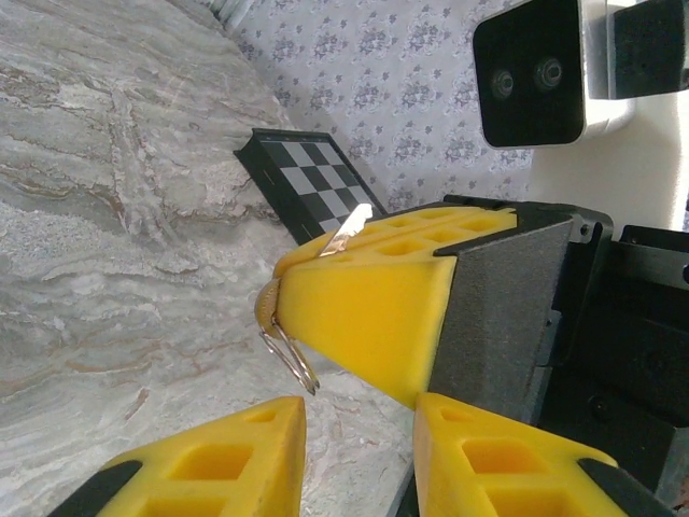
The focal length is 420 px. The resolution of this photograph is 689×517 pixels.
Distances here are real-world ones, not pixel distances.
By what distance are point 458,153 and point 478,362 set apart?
0.637 metres

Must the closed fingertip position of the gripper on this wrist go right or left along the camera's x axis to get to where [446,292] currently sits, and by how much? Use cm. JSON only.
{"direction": "right", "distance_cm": 1.9}

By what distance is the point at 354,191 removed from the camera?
1.961 feet

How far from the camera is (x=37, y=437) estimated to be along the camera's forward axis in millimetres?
227

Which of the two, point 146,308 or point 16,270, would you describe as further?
point 146,308

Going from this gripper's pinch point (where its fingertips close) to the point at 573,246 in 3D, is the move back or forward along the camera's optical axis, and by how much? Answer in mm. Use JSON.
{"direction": "forward", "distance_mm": 22}

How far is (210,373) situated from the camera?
0.324 metres

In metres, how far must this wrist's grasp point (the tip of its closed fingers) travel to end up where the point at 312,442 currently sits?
0.289

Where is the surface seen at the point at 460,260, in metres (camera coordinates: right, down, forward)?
(0.023, 0.000, 0.088)

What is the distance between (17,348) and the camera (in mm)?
244

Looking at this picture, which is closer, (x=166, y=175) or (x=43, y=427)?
(x=43, y=427)

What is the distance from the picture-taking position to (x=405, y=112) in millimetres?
703

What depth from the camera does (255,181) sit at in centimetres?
51.0

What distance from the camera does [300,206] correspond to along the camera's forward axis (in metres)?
0.487

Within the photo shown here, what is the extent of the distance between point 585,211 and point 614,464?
0.227 feet

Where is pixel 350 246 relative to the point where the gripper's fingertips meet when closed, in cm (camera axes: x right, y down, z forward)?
(-0.1, -3.8, 1.3)

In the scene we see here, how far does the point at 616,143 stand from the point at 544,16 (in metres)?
0.043

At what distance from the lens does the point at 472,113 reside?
0.661m

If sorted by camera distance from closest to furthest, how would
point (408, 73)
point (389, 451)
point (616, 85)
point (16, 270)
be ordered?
1. point (616, 85)
2. point (16, 270)
3. point (389, 451)
4. point (408, 73)

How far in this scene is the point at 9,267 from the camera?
0.265 m

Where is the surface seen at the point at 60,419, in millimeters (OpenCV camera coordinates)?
(-166, 92, 239)

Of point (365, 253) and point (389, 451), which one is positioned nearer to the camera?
point (365, 253)

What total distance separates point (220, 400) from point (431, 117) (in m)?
0.552

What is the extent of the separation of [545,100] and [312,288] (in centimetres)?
8.7

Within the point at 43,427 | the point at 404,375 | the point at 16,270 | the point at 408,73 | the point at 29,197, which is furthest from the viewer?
the point at 408,73

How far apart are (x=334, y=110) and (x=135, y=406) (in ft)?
2.014

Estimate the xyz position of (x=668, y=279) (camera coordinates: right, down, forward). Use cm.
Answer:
(8.0, 0.5, 10.5)
